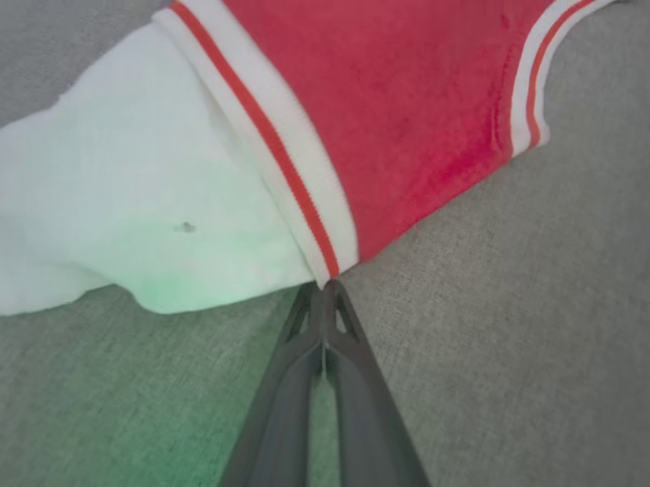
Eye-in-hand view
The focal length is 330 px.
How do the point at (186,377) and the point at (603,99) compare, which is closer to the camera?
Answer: the point at (186,377)
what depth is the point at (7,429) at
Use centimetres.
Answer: 10.7 cm
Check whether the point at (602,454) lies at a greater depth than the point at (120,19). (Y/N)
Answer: N
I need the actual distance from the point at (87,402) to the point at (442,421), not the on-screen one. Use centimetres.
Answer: 11.6 cm
